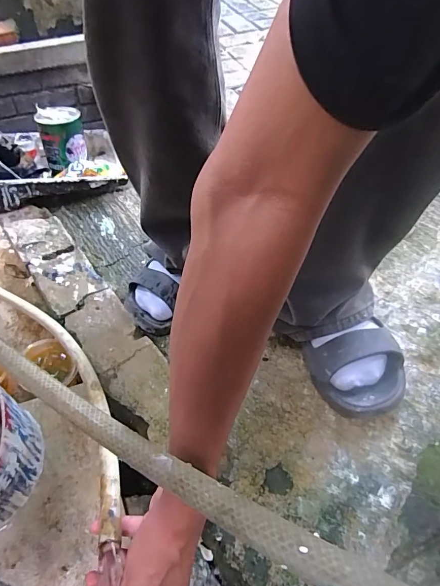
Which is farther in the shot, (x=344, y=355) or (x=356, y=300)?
(x=356, y=300)

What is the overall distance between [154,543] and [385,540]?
0.227 m

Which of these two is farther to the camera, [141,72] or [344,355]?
[344,355]

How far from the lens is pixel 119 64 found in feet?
1.224

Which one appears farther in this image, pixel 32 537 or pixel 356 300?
pixel 356 300

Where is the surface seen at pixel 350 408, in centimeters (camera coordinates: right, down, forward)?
(15.2, 13.6, 45.3)

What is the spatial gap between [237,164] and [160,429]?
0.360m

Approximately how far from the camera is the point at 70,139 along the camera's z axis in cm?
88.7

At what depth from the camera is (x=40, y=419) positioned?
51.2 centimetres

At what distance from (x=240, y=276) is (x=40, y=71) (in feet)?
3.281

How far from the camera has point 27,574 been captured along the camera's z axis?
0.402 m

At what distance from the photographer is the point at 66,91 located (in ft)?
3.294

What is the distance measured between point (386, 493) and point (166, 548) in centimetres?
24.1

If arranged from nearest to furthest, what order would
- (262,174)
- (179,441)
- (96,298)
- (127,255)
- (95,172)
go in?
(262,174), (179,441), (96,298), (127,255), (95,172)

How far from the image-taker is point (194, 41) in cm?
37.9

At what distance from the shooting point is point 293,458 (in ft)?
1.424

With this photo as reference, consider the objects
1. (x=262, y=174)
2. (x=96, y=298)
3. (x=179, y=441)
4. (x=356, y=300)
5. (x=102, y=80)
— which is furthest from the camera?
(x=96, y=298)

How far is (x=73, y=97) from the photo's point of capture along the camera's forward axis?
3.356 feet

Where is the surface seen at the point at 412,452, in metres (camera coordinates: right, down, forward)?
(0.212, 0.178, 0.430)

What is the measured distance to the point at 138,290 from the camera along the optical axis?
2.089 feet

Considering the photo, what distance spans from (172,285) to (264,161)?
0.440 m

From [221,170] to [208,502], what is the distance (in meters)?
0.176

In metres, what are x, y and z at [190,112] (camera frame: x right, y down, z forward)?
(-0.033, -0.190, 0.421)
